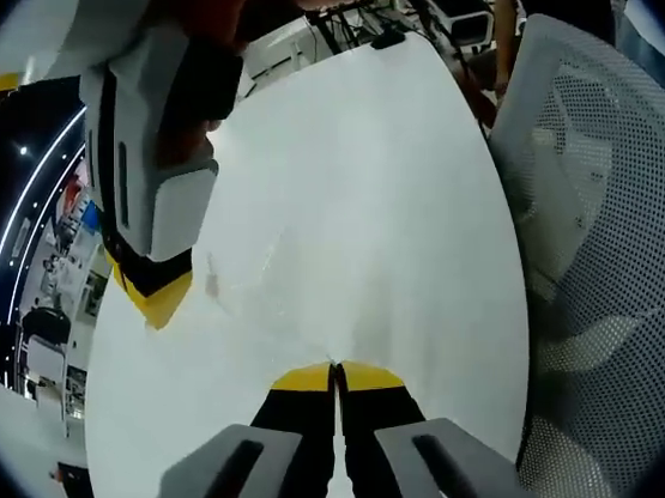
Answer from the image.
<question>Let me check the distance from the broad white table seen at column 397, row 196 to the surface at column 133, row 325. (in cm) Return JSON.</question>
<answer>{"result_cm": 59}</answer>
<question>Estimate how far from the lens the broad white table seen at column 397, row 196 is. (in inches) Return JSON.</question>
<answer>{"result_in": 10}</answer>
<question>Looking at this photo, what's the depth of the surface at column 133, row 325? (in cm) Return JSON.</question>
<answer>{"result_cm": 43}</answer>
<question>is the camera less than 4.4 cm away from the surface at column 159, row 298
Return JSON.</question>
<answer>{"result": false}</answer>
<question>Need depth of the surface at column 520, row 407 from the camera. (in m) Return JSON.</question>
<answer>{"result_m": 0.12}</answer>
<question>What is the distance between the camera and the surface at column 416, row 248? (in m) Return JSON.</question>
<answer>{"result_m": 0.22}</answer>
